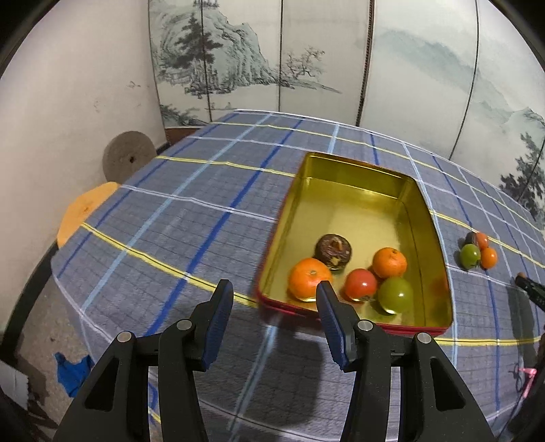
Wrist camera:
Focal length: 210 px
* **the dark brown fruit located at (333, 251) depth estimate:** 7.9in
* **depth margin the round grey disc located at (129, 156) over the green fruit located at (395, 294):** 40.4in
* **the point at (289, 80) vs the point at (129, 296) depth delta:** 28.6in
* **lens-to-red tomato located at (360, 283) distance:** 6.8in
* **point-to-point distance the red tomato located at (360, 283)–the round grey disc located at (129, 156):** 63.4in
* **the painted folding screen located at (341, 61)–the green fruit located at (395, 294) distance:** 37.9in
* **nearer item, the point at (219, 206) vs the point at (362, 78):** the point at (219, 206)
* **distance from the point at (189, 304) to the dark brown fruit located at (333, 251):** 5.9in
